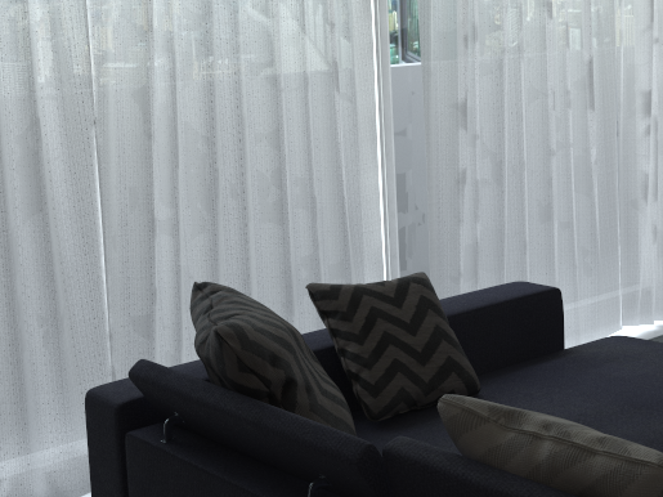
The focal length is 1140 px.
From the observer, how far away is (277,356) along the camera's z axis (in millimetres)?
2446

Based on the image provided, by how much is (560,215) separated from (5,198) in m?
2.38

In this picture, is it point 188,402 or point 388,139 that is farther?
point 388,139

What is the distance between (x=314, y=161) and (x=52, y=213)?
39.1 inches

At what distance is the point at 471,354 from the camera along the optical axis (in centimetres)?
347

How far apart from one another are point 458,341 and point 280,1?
4.11ft

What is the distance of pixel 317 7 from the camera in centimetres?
377

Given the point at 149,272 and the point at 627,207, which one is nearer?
the point at 149,272

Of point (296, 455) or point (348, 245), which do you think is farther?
point (348, 245)

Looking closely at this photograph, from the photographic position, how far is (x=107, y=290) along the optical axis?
3.38 m

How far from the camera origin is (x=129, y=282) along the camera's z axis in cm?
345

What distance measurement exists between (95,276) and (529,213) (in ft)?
6.29

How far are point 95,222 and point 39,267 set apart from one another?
0.22m

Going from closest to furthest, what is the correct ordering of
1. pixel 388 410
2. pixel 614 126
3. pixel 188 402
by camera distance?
1. pixel 188 402
2. pixel 388 410
3. pixel 614 126

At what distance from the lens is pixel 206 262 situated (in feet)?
11.8

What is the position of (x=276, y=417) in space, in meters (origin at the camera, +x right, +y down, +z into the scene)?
(-0.11, 0.33, 2.26)

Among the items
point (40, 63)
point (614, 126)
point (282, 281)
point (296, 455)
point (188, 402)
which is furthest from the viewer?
point (614, 126)

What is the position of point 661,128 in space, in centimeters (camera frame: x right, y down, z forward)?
(143, -53, 503)

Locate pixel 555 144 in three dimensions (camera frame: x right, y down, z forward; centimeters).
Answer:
(87, -41, 449)

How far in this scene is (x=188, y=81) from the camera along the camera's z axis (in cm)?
351

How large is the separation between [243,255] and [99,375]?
609 millimetres

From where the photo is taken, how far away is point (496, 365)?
3546mm

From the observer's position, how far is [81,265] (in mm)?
3319
